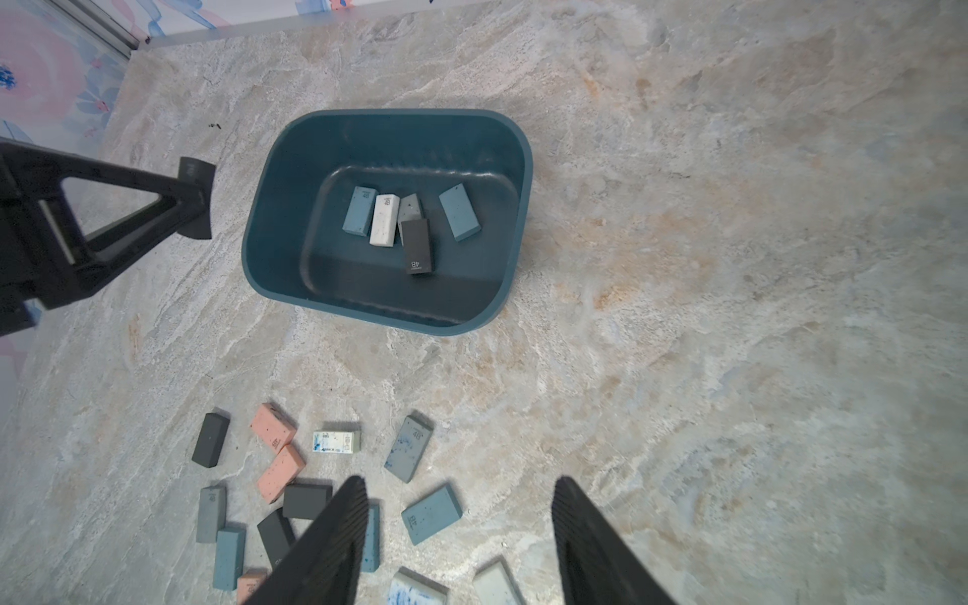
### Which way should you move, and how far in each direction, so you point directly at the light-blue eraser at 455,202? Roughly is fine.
Left: 9 millimeters and up: 25 millimeters

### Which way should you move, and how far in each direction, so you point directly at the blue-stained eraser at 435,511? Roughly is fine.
Left: 23 millimeters and down: 168 millimeters

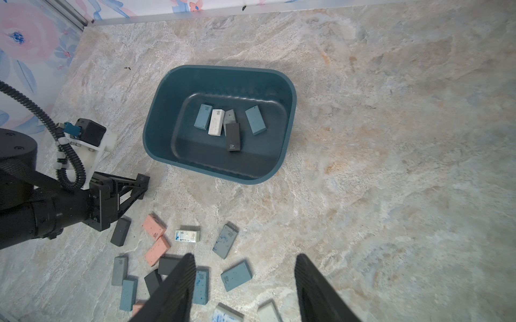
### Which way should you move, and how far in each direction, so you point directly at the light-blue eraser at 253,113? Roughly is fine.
Right: 9 millimeters and up: 15 millimeters

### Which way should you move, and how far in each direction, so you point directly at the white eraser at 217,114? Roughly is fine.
Left: 55 millimeters and up: 11 millimeters

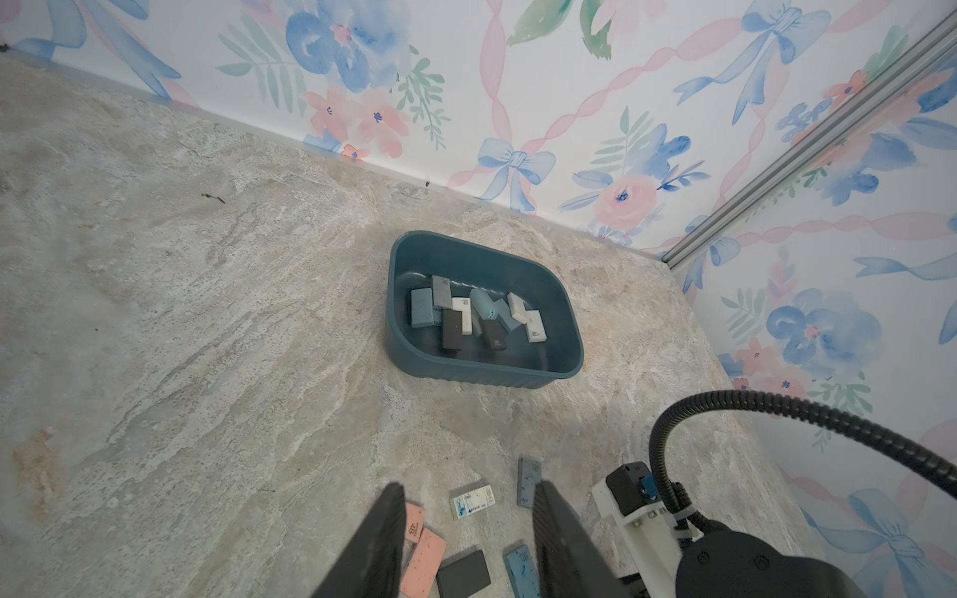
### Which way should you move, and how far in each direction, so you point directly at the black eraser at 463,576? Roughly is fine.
Left: 7 millimeters and down: 233 millimeters

